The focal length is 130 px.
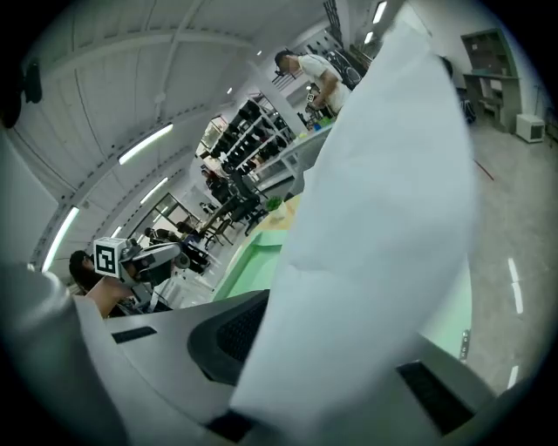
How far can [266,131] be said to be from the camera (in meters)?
2.201

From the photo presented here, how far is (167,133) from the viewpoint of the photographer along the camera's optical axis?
2.199m

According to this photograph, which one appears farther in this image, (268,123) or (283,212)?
(268,123)

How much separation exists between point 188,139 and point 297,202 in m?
4.723

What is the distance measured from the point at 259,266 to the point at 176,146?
4.683 m

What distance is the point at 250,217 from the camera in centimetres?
236.8

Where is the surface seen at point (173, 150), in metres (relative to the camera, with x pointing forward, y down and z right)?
(3.086, -2.278, -3.134)

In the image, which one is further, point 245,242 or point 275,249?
point 245,242

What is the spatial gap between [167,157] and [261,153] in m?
3.140

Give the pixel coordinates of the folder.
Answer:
(375, 209)

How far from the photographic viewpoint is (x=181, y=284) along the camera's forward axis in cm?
106.0

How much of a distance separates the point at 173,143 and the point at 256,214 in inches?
128.71

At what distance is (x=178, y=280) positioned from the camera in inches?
40.69

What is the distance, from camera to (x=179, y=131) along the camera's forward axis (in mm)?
2470

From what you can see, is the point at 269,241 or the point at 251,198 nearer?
the point at 269,241

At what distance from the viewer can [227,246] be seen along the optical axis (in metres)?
2.680

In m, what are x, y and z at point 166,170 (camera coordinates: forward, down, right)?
(3.351, -1.772, -3.555)

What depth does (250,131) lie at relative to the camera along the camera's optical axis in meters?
2.244
